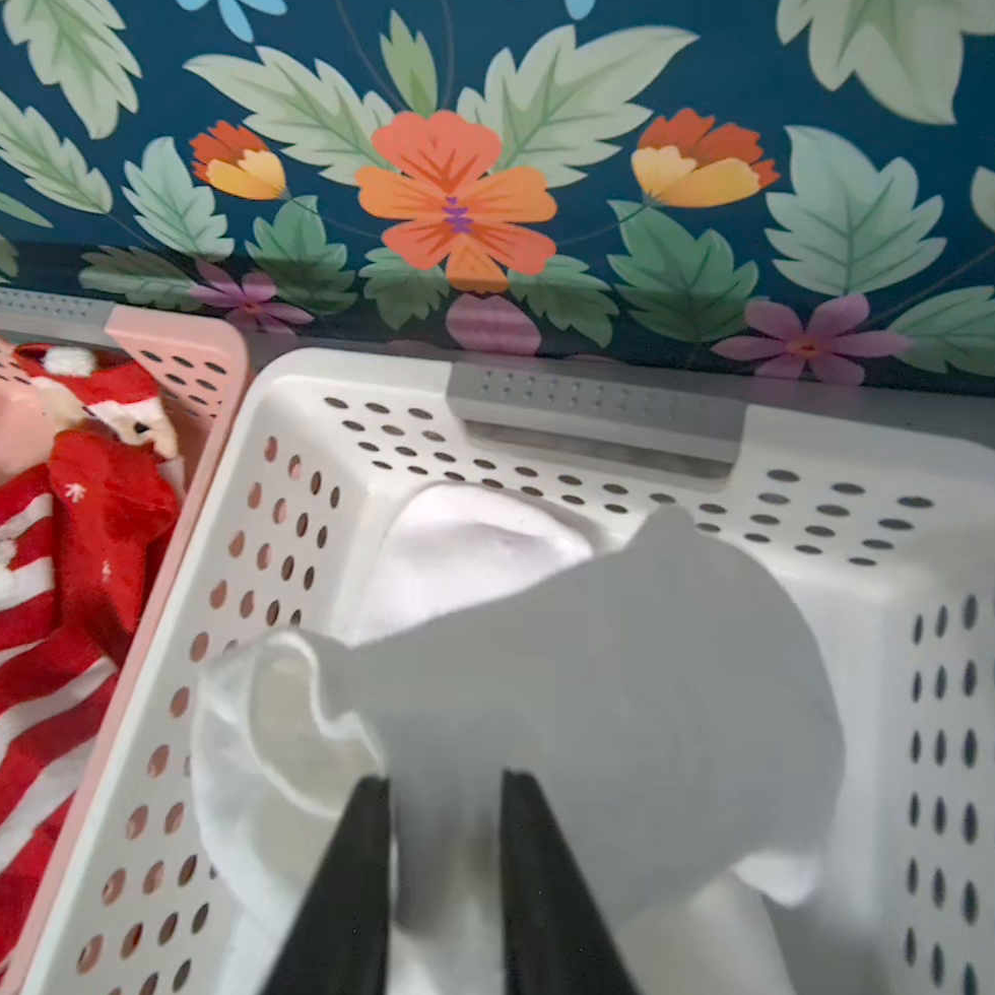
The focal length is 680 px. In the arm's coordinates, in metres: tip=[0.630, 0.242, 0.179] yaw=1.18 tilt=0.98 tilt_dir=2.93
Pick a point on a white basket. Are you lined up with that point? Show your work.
White basket: at (946, 676)
Going straight down, the gripper lands at: (427, 812)
Gap right in the image: about 0.111 m
Gap up in the image: about 0.032 m
Image right, in the arm's axes = (cos(yaw), sin(yaw)) = (cos(1.18), sin(1.18)) = (0.381, 0.925)
Image up, in the arm's axes = (-sin(yaw), cos(yaw)) = (-0.925, 0.381)
Move = gap right * image right + gap up * image up = 0.111 * (0.381, 0.925) + 0.032 * (-0.925, 0.381) = (0.013, 0.115) m
Target = tip + move = (0.630, 0.242) + (0.013, 0.115) = (0.643, 0.357) m
Length of the move = sqrt(0.013^2 + 0.115^2) = 0.116 m
Lined up (within 0.02 m)? 0.116 >= 0.02, so no
